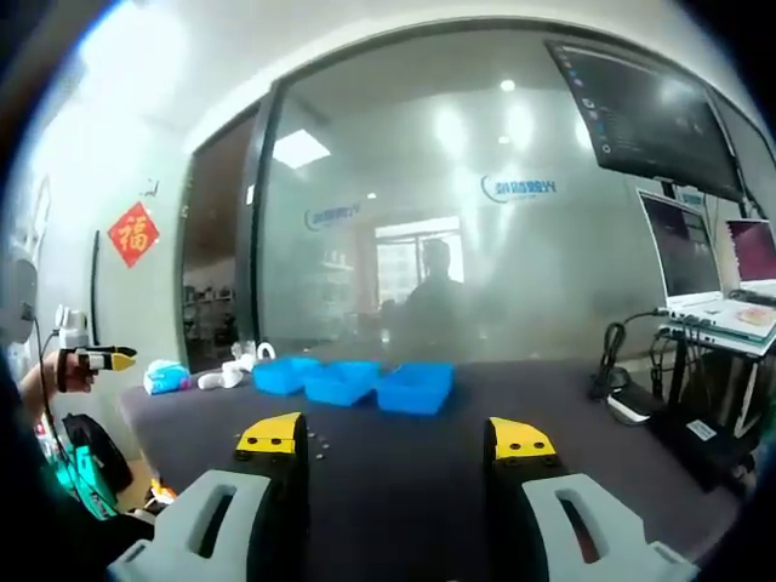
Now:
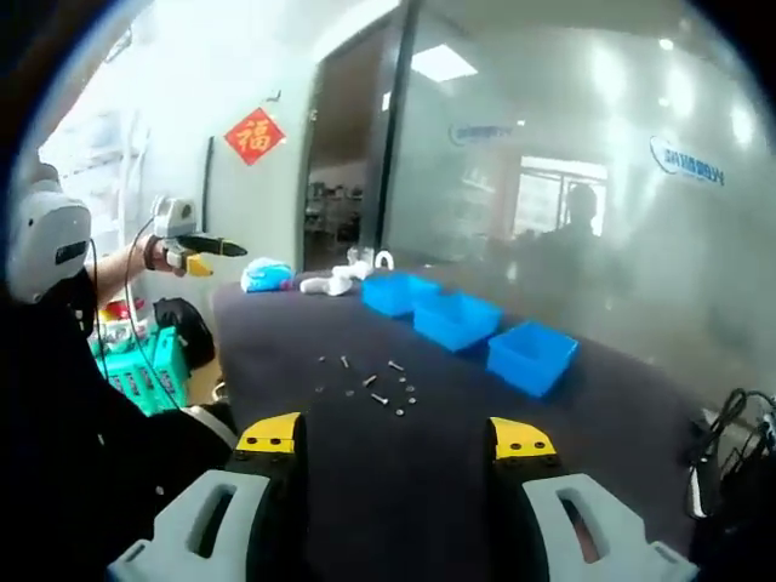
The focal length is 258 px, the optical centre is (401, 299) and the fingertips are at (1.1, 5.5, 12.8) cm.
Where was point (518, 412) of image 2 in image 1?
[419, 430]
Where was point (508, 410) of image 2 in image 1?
[410, 430]
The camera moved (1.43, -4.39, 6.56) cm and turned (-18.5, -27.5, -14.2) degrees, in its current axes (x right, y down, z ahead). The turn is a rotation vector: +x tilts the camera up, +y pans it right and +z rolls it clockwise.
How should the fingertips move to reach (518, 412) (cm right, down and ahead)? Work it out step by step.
Same point in image 1: (419, 430)
Lens distortion: too large to triangulate
Depth by eye: about 29.5 cm
Right of the camera: about 15.6 cm
Down from the camera: about 15.2 cm
Offset = (right, down, depth) - fingertips = (15.6, 15.2, 29.5) - (1.1, 5.5, 12.8) = (14.5, 9.7, 16.7) cm
Is that point where the fingertips would close? no
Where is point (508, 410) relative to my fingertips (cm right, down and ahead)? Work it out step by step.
Same point in image 1: (410, 430)
Lens distortion: noticeable, but triangulation still works here
Corrected for the turn = (410, 430) rotated by (18.5, 27.5, 14.2) degrees = (513, 359)
Parallax in y = 359 - 410 = -51 px
Pixels from centre = 359 - 299 = 60 px
Depth = (focal length * move down - pixels from centre * move ahead) / parallax = (258 * (-4.39) - 60 * 6.56) / (-51) = (-1132.62 - 393.6) / (-51) = -1526.22 / (-51) = 29.9 cm
Right of the camera: about 14.2 cm
Down from the camera: about 14.7 cm
Offset = (right, down, depth) - fingertips = (14.2, 14.7, 29.9) - (1.1, 5.5, 12.8) = (13.1, 9.2, 17.1) cm
Is that point where the fingertips would close? no
